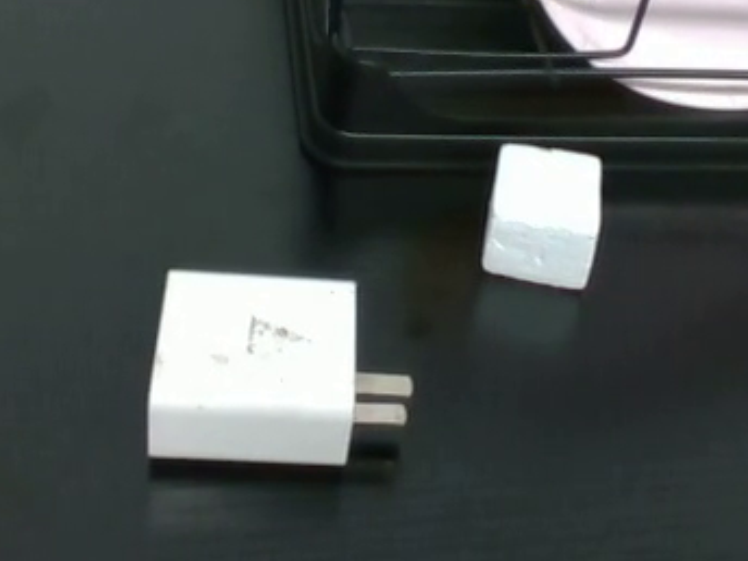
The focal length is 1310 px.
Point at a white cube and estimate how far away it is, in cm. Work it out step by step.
Pixel: (544, 214)
Edge pixels: (533, 282), (555, 149)
Size in the image = sqrt((555 - 533)**2 + (282 - 149)**2) = 135 px
Physical size ~ 4.5 cm
Distance from the camera = focal length * physical size / size in the image = 1310 * 4.5 / 135 = 43.7 cm
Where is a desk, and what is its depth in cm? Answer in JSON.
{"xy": [25, 135], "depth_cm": 44.8}
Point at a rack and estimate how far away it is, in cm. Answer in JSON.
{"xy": [390, 61], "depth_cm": 48.6}
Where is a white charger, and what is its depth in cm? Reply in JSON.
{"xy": [255, 368], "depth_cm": 34.4}
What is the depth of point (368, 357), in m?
0.390
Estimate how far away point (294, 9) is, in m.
0.514
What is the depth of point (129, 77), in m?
0.480
